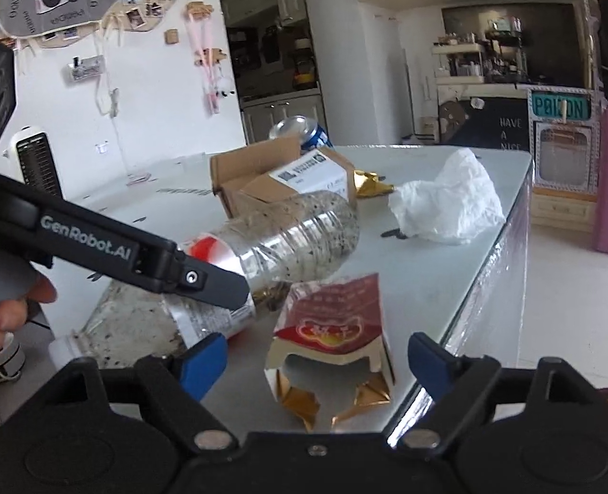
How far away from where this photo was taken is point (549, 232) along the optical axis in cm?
172.5

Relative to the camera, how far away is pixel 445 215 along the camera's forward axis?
0.291 metres

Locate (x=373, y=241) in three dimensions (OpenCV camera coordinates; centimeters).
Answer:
(6.3, -0.5, 31.9)

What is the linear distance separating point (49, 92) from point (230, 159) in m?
1.089

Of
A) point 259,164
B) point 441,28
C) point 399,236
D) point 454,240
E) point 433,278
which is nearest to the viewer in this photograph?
point 433,278

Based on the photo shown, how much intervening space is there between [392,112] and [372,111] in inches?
8.17

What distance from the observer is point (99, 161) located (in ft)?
3.684

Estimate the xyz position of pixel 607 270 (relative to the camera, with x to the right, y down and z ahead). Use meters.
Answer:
(1.486, 0.113, 1.271)

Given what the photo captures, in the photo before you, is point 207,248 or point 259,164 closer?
point 207,248

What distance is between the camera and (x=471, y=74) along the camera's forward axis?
72.10 inches

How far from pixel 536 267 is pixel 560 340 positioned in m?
0.540

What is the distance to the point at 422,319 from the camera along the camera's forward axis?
0.663ft

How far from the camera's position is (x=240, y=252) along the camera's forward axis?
20.5 centimetres

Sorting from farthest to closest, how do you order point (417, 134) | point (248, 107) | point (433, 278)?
point (248, 107) → point (417, 134) → point (433, 278)

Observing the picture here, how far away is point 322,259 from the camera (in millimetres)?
240

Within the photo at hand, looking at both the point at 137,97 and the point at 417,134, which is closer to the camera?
the point at 137,97

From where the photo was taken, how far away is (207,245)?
202 millimetres

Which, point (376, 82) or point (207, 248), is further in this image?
point (376, 82)

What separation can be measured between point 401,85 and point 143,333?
8.752 feet

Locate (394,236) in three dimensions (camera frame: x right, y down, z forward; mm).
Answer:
(83, -10, 318)

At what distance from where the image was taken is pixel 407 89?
244.6cm

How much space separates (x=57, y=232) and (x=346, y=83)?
8.181ft

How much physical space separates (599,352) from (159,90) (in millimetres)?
1950
